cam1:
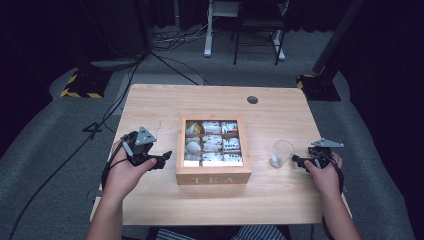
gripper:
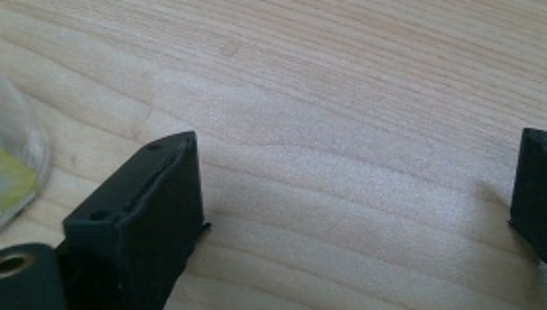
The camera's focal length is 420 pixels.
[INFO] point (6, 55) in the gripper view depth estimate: 139 millimetres
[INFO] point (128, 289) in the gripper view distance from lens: 65 millimetres
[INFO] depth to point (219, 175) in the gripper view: 114 millimetres
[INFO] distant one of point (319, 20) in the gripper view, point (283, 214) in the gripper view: point (319, 20) in the gripper view
